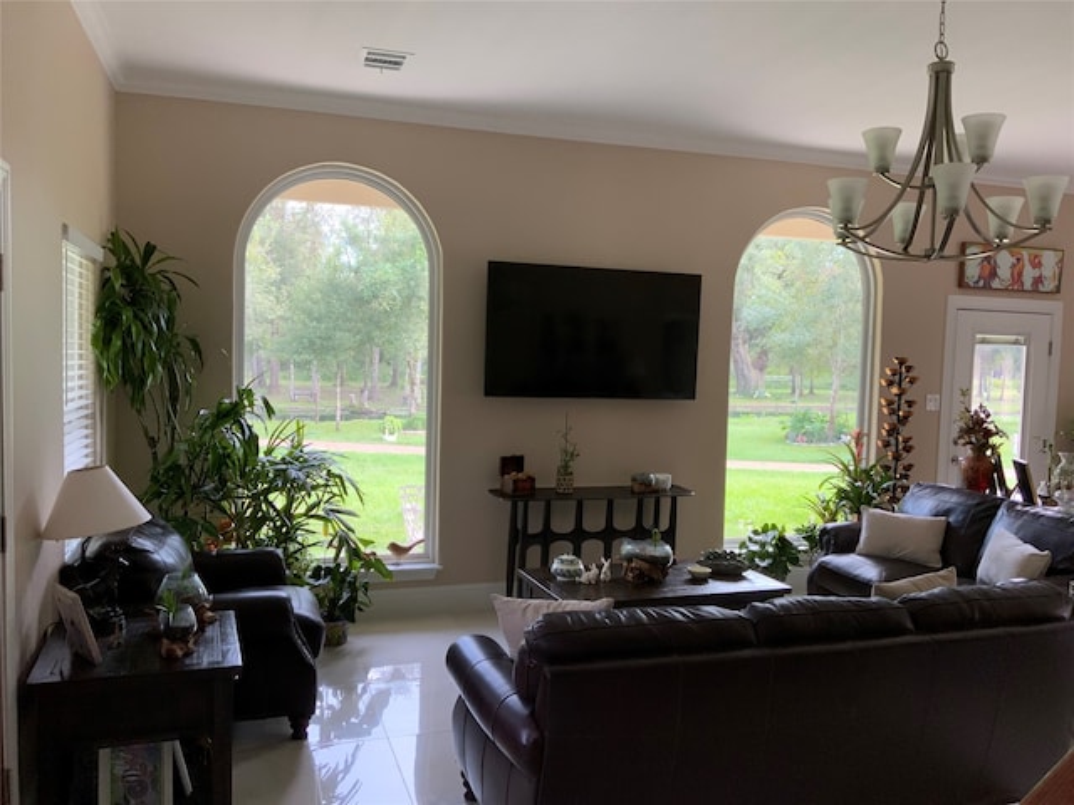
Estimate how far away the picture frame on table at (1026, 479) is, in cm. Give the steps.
Opposite edges: (1016, 459), (1030, 505)
Real size ~ 29.6 cm
Size in the image = sqrt((1030 - 1016)**2 + (505 - 459)**2) = 48 px
Focal length ~ 860 px
Distance from the camera = focal length * real size / size in the image = 860 * 29.6 / 48 = 530.3 cm
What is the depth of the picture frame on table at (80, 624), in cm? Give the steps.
Opposite edges: (60, 585), (90, 663)
Real size ~ 25.9 cm
Size in the image = sqrt((90 - 60)**2 + (663 - 585)**2) = 84 px
Distance from the camera = focal length * real size / size in the image = 860 * 25.9 / 84 = 265.2 cm
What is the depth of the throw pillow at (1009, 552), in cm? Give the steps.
Opposite edges: (981, 557), (1051, 557)
Real size ~ 33.8 cm
Size in the image = 1051 - 981 = 70 px
Distance from the camera = focal length * real size / size in the image = 860 * 33.8 / 70 = 415.3 cm
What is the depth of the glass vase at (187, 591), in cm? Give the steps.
Opposite edges: (155, 599), (212, 599)
Real size ~ 19.3 cm
Size in the image = 212 - 155 = 57 px
Distance from the camera = focal length * real size / size in the image = 860 * 19.3 / 57 = 291.2 cm
